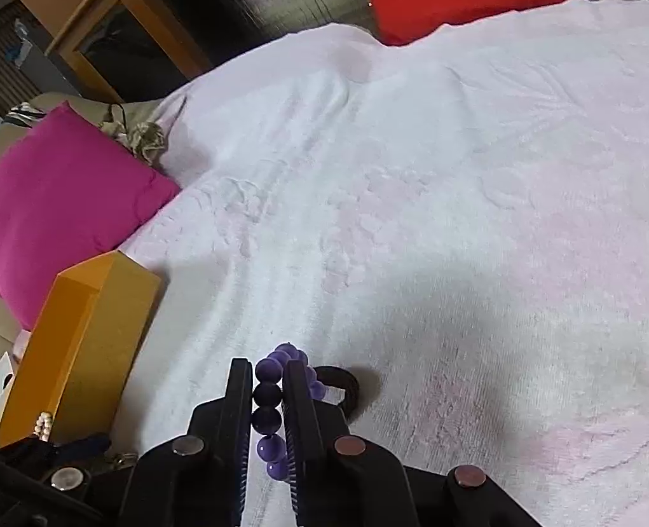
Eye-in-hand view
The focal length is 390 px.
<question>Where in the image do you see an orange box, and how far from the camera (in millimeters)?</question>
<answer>x=84, y=341, 308mm</answer>
